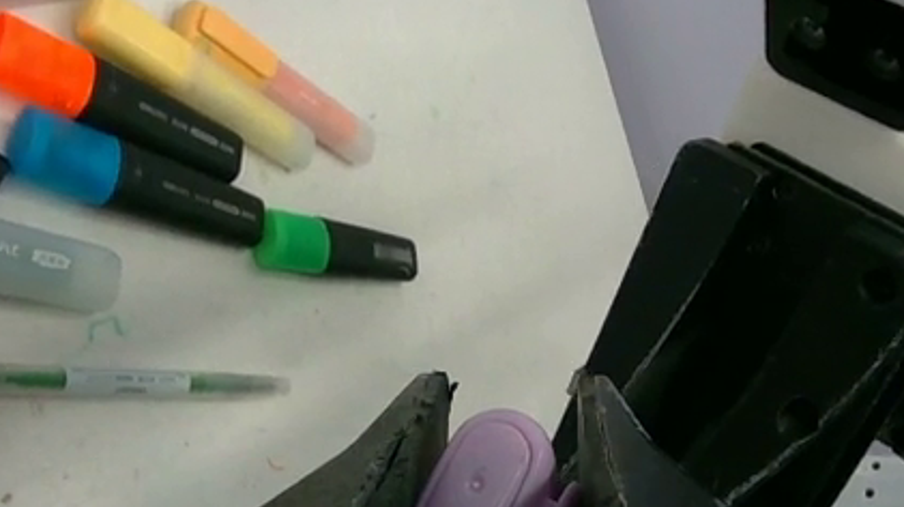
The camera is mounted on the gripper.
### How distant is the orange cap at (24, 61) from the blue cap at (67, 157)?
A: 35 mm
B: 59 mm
A: 35 mm

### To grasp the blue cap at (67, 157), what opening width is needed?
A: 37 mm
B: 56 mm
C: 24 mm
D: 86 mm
C: 24 mm

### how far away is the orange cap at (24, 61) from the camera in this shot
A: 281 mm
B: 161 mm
A: 281 mm

